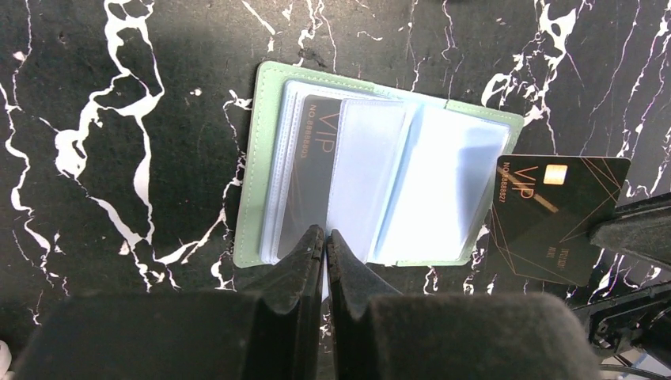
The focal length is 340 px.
- Let me know the depth of the point at x=550, y=214. Measure in inches. Reply in plain English.
- The distance between the lens and the point at x=550, y=214 is 6.9 inches.
- what's the gap in depth from the point at x=407, y=184 to the point at x=600, y=279
Measure in inches. Reply in plain English.
- The depth gap between the point at x=407, y=184 and the farther point at x=600, y=279 is 4.8 inches.
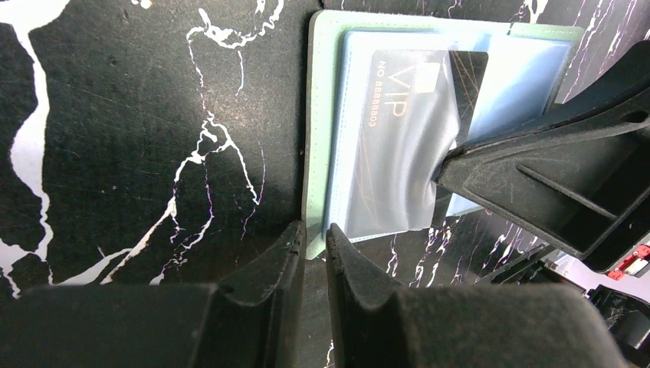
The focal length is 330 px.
- Let me know the depth of the point at x=459, y=264. Measure in inches. Reply in plain English.
- The distance between the lens and the point at x=459, y=264 is 11.5 inches.
- what's the gap in depth from the point at x=60, y=24 to the point at x=642, y=184
Measure in inches. Reply in plain English.
- The depth gap between the point at x=60, y=24 and the farther point at x=642, y=184 is 2.5 inches.
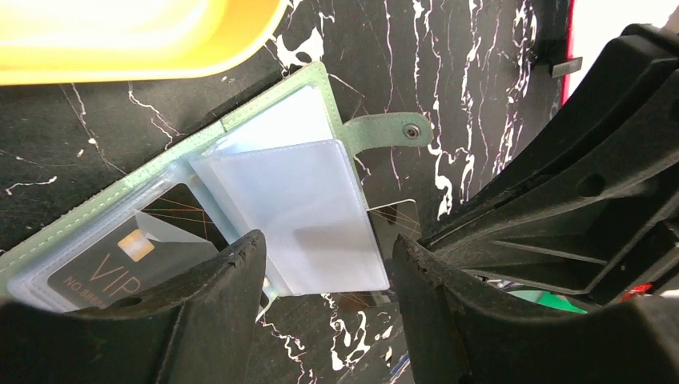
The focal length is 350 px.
- Let me know the depth of the point at x=659, y=328. Measure in inches. Reply in plain English.
- The distance between the lens and the point at x=659, y=328 is 1.2 inches.
- what's the gap in depth from the point at x=35, y=69 to the point at x=80, y=138
Measure in inches. Reply in plain English.
- The depth gap between the point at x=35, y=69 and the farther point at x=80, y=138 is 1.5 inches.
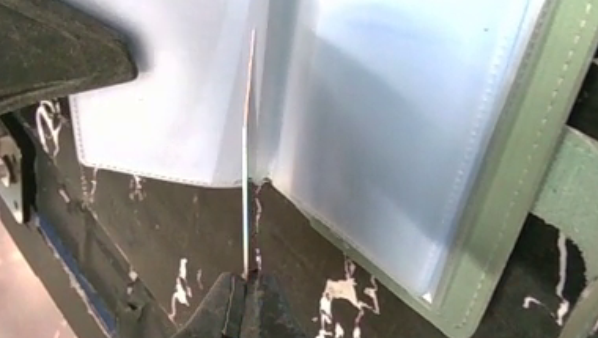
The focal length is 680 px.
- Let me know the depth of the point at x=523, y=90. Measure in inches. Reply in plain English.
- The distance between the lens and the point at x=523, y=90 is 5.4 inches.
- what's the gap in depth from the point at x=516, y=107 to the point at x=55, y=74
Measure in inches. Reply in plain English.
- The depth gap between the point at x=516, y=107 and the farther point at x=55, y=74 is 1.2 inches.
